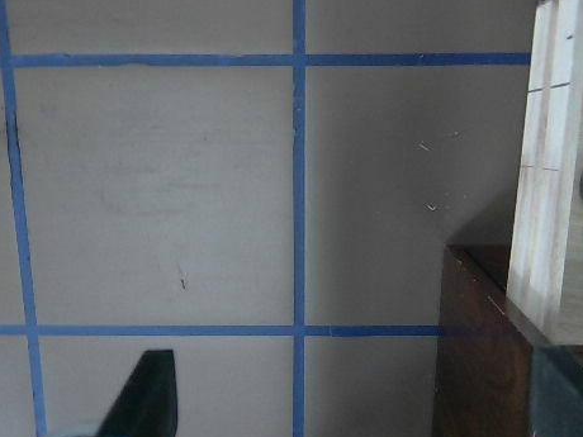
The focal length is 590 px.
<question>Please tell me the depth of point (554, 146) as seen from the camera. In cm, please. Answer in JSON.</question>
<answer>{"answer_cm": 35.0}</answer>
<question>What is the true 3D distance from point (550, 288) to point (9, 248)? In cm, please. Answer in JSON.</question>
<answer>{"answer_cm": 43.4}</answer>
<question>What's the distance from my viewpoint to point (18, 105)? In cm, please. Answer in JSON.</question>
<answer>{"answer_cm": 49.1}</answer>
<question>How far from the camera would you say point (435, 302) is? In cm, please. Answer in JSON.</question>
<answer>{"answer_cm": 51.9}</answer>
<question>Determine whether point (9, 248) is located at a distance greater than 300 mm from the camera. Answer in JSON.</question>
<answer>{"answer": true}</answer>
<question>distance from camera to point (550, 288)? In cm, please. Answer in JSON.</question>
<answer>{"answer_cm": 35.3}</answer>
